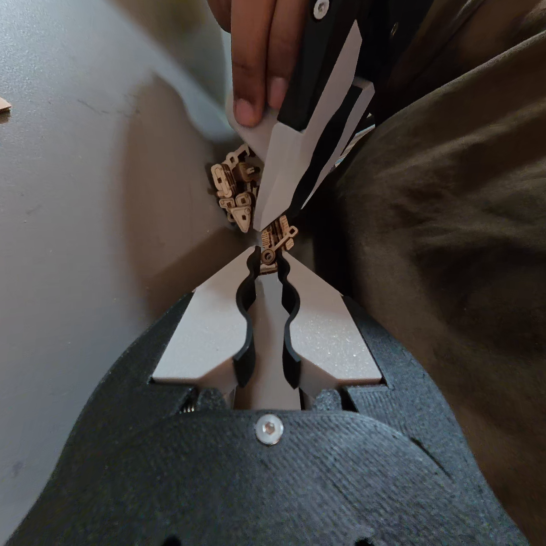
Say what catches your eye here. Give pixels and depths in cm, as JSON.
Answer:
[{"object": "model", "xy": [233, 192], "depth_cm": 15.2}]

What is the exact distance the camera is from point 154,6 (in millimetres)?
154

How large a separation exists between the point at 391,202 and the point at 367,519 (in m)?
0.262

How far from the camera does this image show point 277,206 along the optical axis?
0.135 m

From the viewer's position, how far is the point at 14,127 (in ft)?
0.258

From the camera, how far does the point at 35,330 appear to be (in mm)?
72

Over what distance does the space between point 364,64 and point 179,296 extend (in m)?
0.159

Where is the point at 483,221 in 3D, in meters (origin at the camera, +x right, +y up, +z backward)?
(0.198, 0.048, -0.216)

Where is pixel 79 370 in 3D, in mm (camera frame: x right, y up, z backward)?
(-67, -34, -79)

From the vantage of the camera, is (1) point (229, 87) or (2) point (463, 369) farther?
(1) point (229, 87)

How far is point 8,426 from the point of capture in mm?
63

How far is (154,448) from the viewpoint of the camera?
0.154ft

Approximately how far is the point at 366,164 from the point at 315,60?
0.689 ft

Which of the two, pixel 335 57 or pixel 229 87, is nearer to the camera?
pixel 335 57

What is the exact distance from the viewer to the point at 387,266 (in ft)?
0.722

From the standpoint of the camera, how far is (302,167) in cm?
12.2

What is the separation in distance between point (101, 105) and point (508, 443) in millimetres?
319

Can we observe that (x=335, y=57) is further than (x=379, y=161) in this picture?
No
